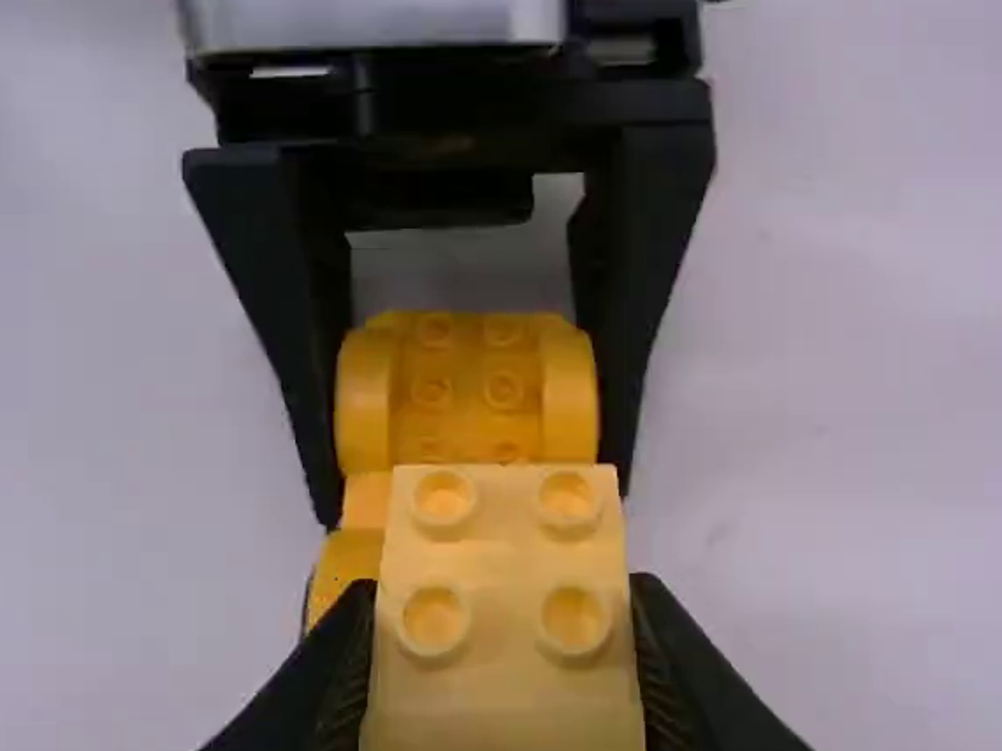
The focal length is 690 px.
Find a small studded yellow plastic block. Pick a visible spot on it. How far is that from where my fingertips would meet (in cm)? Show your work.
Where the fingertips would meet: pixel (513, 616), depth ~ 9.5 cm
Small studded yellow plastic block: pixel (503, 646), depth ~ 8.1 cm
Ahead = object depth - fingertip depth = 8.1 - 9.5 = -1.4 cm
Right of the fingertips ~ -0.1 cm
Down from the fingertips ~ -0.1 cm
Straight-line distance = sqrt(ahead**2 + right**2 + down**2) = sqrt((-1.4)**2 + (-0.1)**2 + (-0.1)**2) = 1.4 cm
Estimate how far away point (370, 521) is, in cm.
13.5
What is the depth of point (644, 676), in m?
0.079
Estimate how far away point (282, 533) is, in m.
0.161
